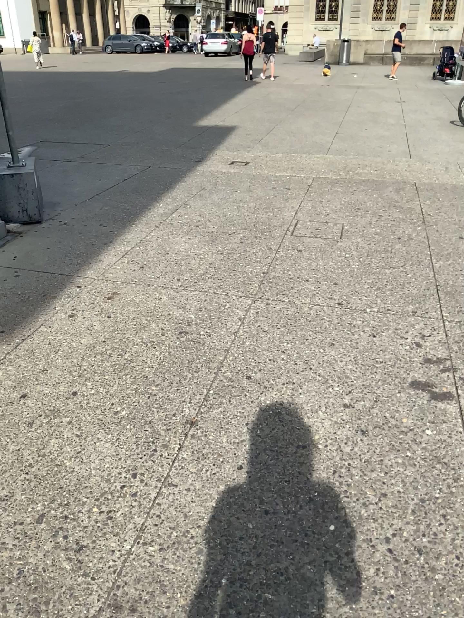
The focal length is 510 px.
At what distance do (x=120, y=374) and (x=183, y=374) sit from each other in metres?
0.31

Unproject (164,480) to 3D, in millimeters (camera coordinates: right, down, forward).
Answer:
(-252, 674, 1938)

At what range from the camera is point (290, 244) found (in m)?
4.04

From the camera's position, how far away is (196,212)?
469 centimetres

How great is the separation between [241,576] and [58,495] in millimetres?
737

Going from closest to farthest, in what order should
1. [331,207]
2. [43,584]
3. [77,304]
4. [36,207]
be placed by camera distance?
[43,584]
[77,304]
[36,207]
[331,207]

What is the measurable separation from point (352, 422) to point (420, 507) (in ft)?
1.54

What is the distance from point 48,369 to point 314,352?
1357mm

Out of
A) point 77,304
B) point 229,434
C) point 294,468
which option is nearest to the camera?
point 294,468

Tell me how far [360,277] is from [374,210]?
146 cm

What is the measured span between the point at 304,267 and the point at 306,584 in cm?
236

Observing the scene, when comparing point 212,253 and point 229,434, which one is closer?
point 229,434

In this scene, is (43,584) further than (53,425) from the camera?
No

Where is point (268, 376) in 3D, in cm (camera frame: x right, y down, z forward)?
(18, 36, 251)

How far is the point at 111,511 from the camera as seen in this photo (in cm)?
181

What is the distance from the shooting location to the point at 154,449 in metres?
2.09

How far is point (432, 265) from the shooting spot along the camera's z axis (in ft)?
11.9

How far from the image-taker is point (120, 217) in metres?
4.59

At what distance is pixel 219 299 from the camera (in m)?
3.22

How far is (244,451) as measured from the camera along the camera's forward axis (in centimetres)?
208

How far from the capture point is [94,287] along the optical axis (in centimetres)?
339

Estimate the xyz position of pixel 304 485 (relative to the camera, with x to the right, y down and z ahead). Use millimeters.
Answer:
(274, 683, 1911)

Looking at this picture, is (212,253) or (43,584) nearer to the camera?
(43,584)
